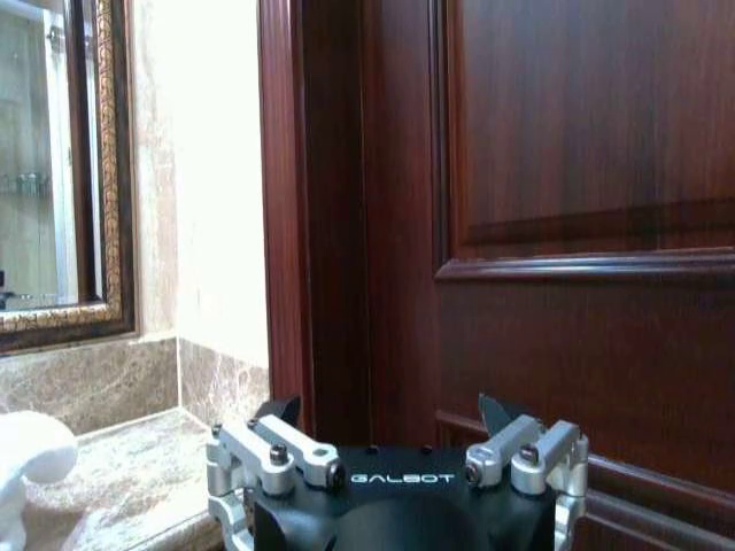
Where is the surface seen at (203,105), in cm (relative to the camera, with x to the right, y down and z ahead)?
(-31.1, -24.2, 68.2)

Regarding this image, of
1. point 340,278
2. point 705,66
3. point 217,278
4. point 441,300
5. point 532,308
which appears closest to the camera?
point 705,66

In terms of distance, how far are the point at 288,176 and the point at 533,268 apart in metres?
0.29

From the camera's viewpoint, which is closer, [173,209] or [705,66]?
[705,66]

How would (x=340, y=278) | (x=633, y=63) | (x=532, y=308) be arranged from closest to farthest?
(x=633, y=63) < (x=532, y=308) < (x=340, y=278)

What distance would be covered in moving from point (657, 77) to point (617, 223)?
3.43 inches

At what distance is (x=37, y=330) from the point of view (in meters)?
0.60

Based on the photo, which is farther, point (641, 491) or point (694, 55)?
point (641, 491)

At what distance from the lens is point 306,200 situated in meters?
0.46

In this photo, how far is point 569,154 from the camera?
336 millimetres

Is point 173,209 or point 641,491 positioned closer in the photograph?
point 641,491

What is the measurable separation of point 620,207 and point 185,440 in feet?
2.16

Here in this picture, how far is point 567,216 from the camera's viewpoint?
339 millimetres

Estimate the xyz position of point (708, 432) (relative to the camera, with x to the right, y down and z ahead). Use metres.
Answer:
(0.248, 0.085, 0.275)

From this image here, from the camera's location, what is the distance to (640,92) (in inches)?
11.71

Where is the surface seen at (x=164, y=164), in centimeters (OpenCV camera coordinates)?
(-42.8, -17.9, 76.1)

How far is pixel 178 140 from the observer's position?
770 millimetres

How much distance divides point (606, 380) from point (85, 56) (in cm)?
87.2

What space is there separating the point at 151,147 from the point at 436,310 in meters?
0.64

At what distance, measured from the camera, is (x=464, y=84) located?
0.41 meters

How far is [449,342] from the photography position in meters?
0.43

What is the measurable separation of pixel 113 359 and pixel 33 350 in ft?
0.36

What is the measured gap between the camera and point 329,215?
483 mm
